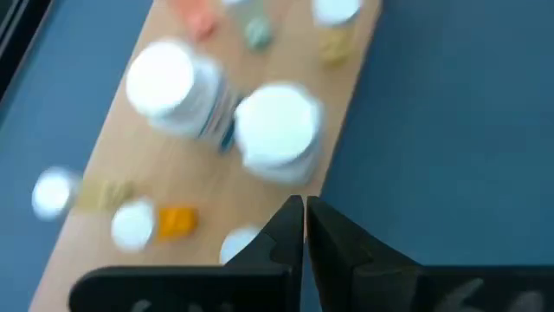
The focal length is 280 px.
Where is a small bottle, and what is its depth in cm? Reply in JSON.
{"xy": [251, 18], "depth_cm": 23.2}
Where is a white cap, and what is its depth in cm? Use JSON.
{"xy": [133, 221], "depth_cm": 15.9}
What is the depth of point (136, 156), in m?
0.232
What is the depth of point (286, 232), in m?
0.073
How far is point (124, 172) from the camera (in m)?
0.232
